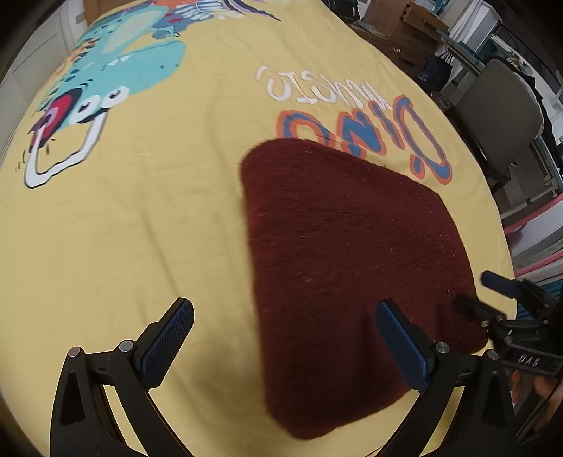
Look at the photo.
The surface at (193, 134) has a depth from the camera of 0.25 meters.
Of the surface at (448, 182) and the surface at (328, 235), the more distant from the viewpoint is the surface at (448, 182).
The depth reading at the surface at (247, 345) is 0.19 meters.
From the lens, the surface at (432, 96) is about 1.07 meters away.
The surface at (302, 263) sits 0.14 meters from the camera.
